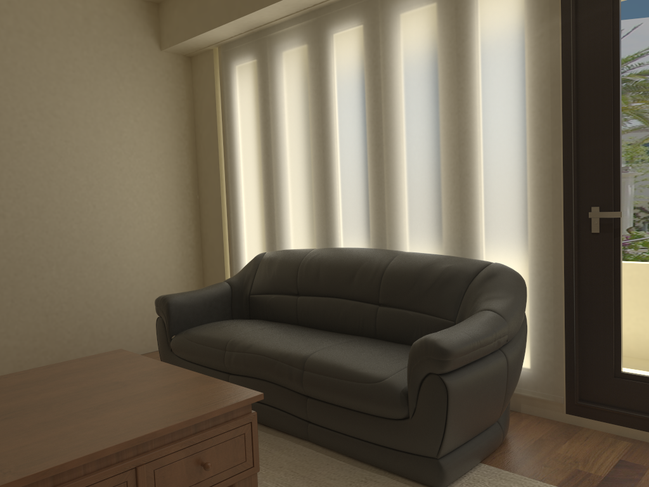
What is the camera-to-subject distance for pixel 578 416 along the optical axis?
2946mm

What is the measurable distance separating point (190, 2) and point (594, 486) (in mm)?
4288

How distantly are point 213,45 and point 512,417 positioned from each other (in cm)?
369

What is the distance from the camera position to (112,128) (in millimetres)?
4587

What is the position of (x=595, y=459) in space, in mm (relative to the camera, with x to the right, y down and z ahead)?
(1239, 987, 2571)

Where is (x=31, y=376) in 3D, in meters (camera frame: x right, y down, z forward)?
(-1.34, 0.61, 2.57)

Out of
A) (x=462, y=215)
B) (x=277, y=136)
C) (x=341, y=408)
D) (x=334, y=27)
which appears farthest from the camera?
(x=277, y=136)

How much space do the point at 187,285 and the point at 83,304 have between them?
95 cm

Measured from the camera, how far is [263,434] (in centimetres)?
301

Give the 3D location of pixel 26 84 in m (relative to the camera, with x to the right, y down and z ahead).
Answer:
(-2.18, -1.17, 4.11)

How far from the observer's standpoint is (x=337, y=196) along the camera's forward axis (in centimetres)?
397

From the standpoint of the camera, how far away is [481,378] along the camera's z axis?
244cm

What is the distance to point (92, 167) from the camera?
4474 millimetres

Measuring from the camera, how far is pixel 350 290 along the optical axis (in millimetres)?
3389

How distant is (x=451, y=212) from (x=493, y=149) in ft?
1.45

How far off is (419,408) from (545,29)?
79.0 inches

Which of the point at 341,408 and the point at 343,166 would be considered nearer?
the point at 341,408

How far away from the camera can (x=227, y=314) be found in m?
4.04

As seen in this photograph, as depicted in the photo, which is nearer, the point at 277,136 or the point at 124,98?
the point at 277,136

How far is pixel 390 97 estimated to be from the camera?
3.59m

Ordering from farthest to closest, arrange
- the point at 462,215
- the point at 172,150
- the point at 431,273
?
the point at 172,150, the point at 462,215, the point at 431,273

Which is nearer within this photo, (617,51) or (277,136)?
(617,51)

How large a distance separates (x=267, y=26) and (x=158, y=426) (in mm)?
3317
